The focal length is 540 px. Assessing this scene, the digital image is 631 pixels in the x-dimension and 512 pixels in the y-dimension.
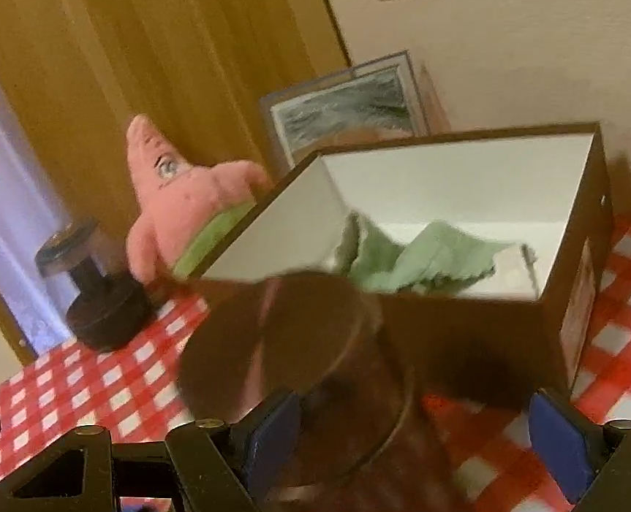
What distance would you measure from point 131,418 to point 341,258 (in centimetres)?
29.6

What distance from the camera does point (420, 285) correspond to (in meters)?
0.494

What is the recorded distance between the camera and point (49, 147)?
0.701 meters

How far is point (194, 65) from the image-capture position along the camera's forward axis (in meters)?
0.755

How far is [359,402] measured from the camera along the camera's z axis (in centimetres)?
22.8

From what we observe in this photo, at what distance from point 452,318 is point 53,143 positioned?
2.022 feet

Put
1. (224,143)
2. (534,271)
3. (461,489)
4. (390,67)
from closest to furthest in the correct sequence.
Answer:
1. (461,489)
2. (534,271)
3. (390,67)
4. (224,143)

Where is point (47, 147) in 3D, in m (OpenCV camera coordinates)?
(-0.383, -0.151, 0.701)

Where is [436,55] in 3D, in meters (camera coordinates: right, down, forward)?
(0.148, -0.257, 0.656)

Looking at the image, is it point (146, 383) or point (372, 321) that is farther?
point (146, 383)

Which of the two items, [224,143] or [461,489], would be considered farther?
[224,143]

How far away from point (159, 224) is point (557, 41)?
50.7 cm

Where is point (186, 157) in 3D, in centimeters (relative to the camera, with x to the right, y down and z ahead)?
(-19.4, -14.5, 79.6)

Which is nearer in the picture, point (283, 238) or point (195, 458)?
point (195, 458)

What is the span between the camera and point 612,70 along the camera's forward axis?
16.81 inches

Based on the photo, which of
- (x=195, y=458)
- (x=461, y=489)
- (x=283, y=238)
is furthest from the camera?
(x=283, y=238)

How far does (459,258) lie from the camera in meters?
0.518

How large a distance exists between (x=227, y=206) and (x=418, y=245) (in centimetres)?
27.5

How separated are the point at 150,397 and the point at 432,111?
517 mm

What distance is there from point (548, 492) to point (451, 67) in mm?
514

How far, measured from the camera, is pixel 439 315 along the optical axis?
1.144 feet

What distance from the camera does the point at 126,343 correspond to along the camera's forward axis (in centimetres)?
70.0

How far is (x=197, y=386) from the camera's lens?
24.8 centimetres
